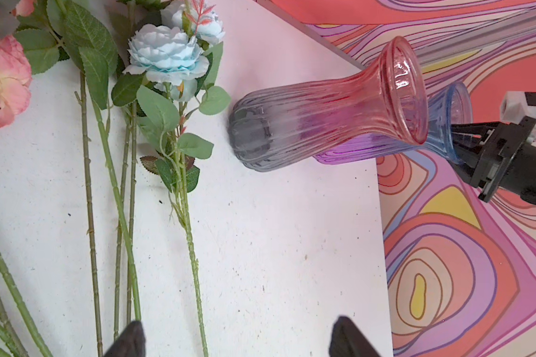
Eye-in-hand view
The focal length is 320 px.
Horizontally, relative to the pink-grey vase at pixel (320,120), is the flowers at pixel (162,51) left or right in the picture?
left
Tell me whether the pink-grey vase at pixel (320,120) needs to go down or up in the image to reach the flowers at pixel (162,51).
up
